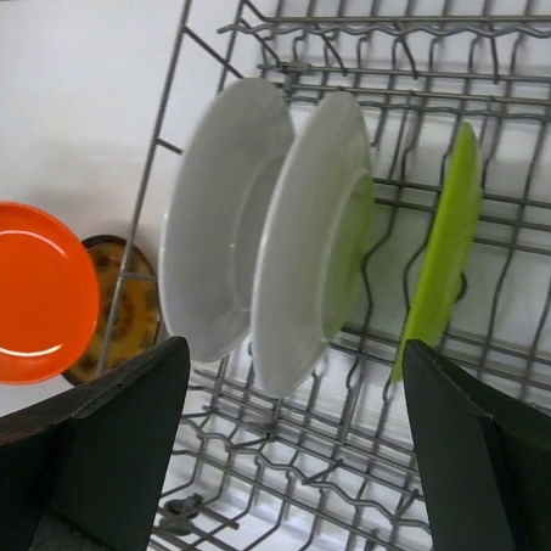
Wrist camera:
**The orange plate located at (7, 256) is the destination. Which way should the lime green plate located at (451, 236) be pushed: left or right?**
left

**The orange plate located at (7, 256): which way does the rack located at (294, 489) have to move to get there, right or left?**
left

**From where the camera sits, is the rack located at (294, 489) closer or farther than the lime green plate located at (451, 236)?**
farther

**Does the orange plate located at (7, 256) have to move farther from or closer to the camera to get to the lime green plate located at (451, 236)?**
closer

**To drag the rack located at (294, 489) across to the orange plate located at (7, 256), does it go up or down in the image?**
up

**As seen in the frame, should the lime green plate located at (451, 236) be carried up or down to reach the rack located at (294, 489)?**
down

